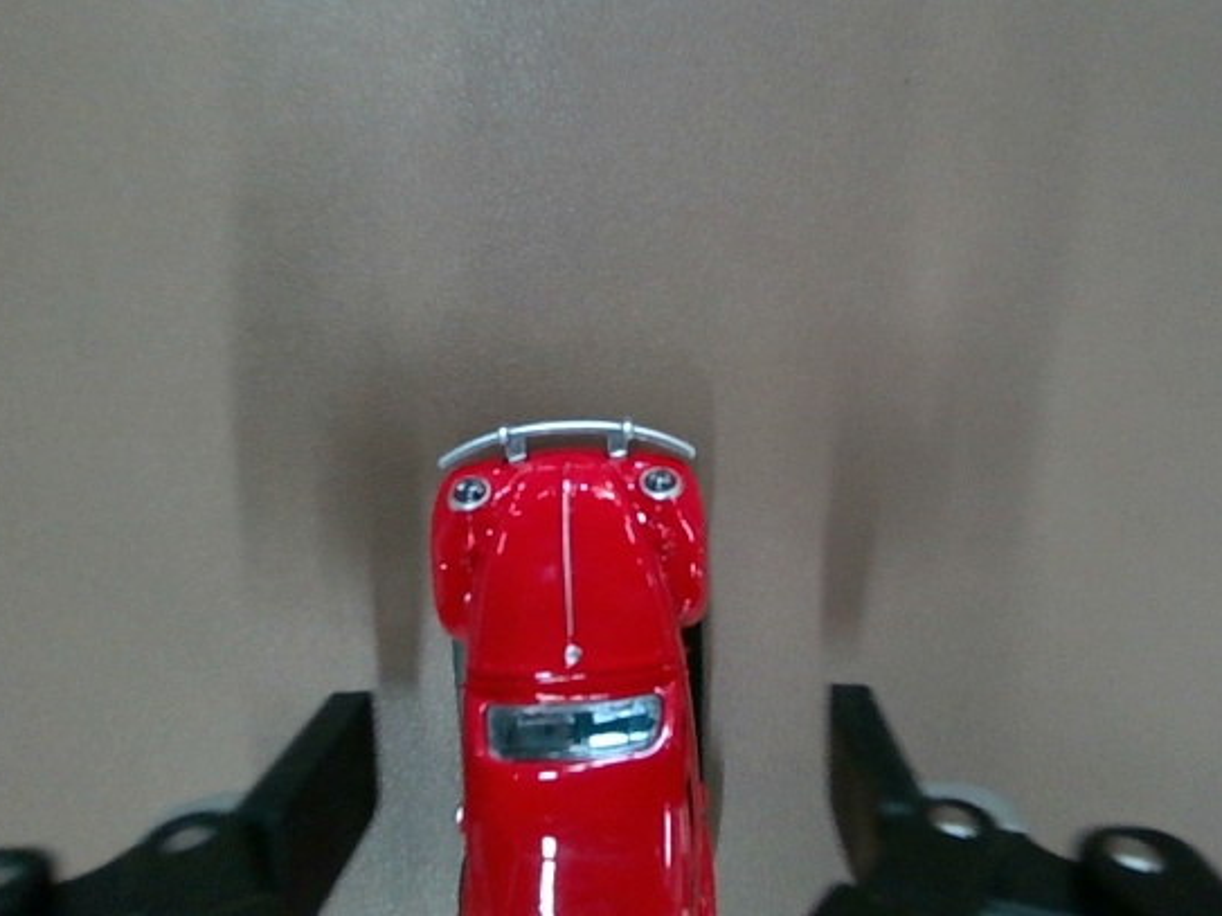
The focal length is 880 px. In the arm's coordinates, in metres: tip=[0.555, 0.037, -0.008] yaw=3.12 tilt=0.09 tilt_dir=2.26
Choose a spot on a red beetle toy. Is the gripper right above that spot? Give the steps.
Red beetle toy: pixel (574, 701)
Spot straight below the gripper: (604, 715)
Error right in the image ≈ -0.003 m
Error up in the image ≈ 0.023 m
Image right, in the arm's axes = (cos(yaw), sin(yaw)) = (cos(3.12), sin(3.12)) = (-1.000, 0.022)
Image up, in the arm's axes = (-sin(yaw), cos(yaw)) = (-0.022, -1.000)
Move = error right × image right + error up × image up = -0.003 × (-1.000, 0.022) + 0.023 × (-0.022, -1.000) = (0.002, -0.023) m
Target = tip + move = (0.555, 0.037) + (0.002, -0.023) = (0.557, 0.014) m
Distance to move = √(0.002² + (-0.023)²) = 0.023 m
Lined up (within 0.02 m)? 0.023 ≥ 0.02, so no
